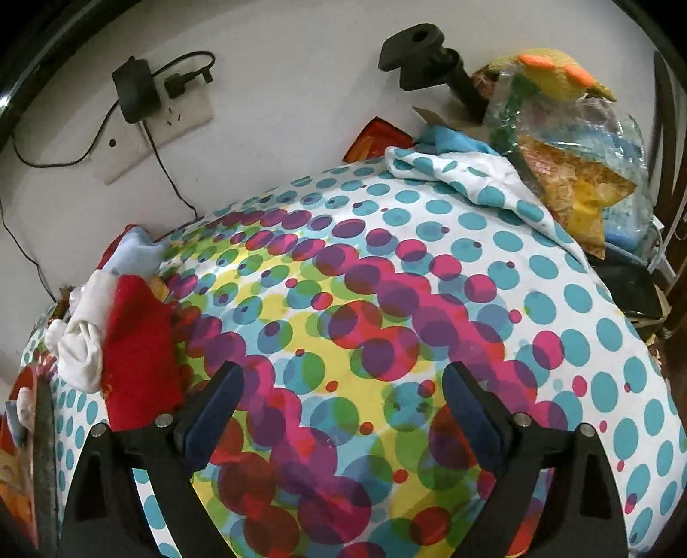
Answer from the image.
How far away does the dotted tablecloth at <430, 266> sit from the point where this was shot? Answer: It's 167mm away.
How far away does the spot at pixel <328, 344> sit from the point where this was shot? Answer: It's 148mm away.
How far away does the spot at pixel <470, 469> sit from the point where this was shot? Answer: It's 88mm away.
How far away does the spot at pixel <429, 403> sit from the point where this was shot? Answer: It's 114mm away.
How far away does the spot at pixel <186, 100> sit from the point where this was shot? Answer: It's 193mm away.
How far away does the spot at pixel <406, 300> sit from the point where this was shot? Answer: It's 155mm away.
